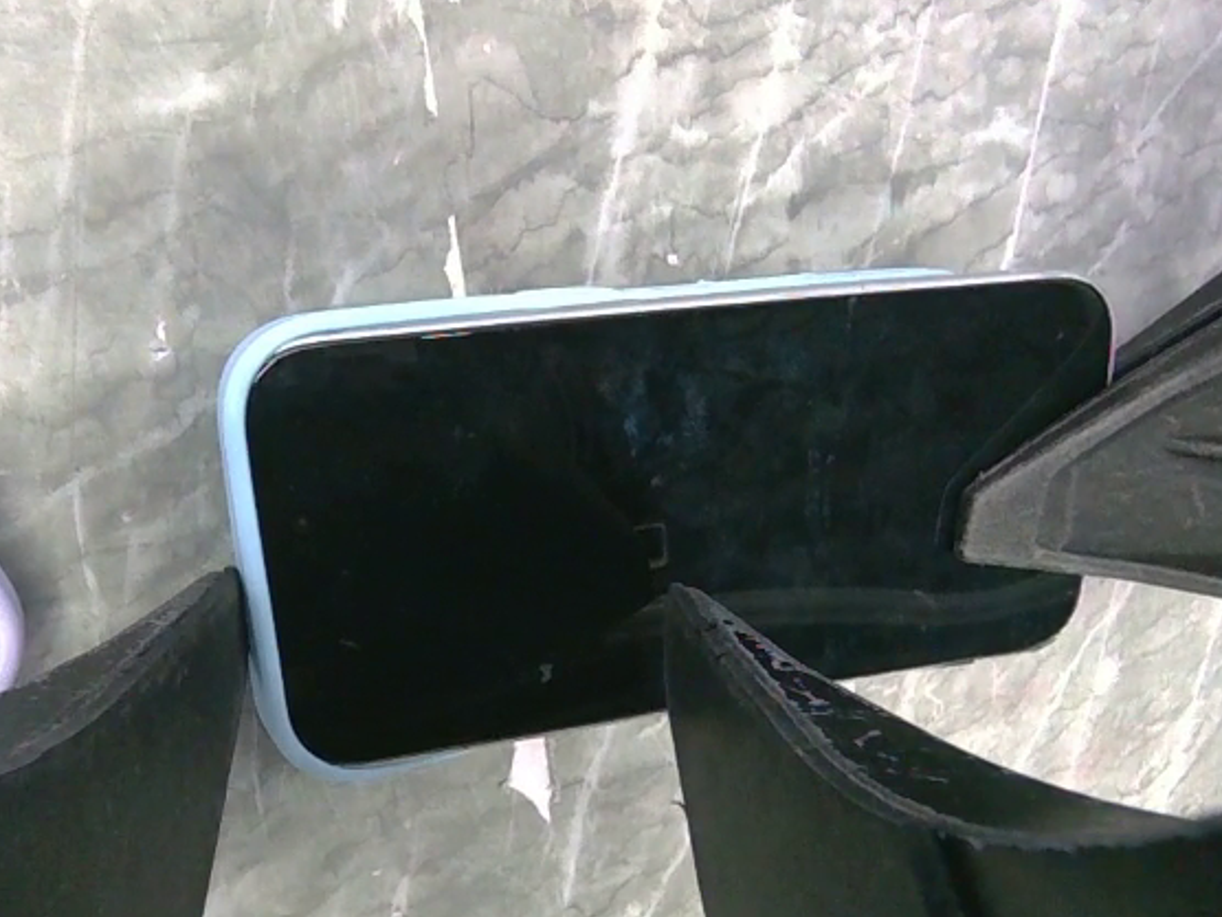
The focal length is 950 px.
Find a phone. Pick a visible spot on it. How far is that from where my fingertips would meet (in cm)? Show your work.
Where the fingertips would meet: pixel (468, 603), depth ≈ 14.9 cm
Phone: pixel (513, 458), depth ≈ 14.8 cm
Ahead = object depth - fingertip depth = 14.8 - 14.9 = -0.1 cm
Right of the fingertips ≈ 0.7 cm
Down from the fingertips ≈ -2.3 cm
Distance = √(ahead² + right² + down²) = √((-0.1)² + 0.7² + (-2.3)²) = 2.4 cm
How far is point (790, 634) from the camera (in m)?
0.165
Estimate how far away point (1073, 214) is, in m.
0.222
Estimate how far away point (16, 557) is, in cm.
13.9
